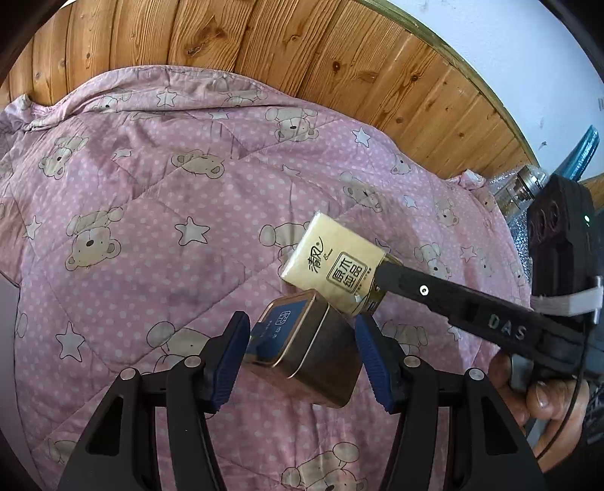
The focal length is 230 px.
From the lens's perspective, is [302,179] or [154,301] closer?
[154,301]

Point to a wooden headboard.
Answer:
(302, 45)

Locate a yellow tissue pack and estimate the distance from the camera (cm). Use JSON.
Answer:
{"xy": [335, 260], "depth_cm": 15.3}

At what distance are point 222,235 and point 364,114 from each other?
0.920 feet

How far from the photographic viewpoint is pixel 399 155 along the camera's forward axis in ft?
1.07

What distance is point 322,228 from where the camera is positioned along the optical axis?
15.0 centimetres

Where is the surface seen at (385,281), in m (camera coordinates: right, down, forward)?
(0.057, 0.017, 0.148)

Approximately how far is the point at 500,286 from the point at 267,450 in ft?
1.41

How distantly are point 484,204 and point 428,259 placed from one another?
28.7 centimetres

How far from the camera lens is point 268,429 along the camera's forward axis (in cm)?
11.6

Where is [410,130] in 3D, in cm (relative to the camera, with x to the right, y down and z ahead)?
(18.3, -21.2, 32.0)

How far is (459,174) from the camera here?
413 millimetres

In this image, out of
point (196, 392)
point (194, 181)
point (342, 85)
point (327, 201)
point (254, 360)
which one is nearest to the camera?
point (196, 392)

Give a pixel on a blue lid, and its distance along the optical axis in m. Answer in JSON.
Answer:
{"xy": [284, 328], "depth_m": 0.110}

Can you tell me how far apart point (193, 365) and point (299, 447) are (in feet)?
0.34

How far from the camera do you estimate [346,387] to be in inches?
4.32

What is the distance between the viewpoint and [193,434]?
43 mm

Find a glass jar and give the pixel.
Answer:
[524,185]

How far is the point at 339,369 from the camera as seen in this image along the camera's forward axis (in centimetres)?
11.0

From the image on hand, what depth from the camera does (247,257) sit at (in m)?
0.17

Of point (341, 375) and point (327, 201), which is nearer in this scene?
point (341, 375)
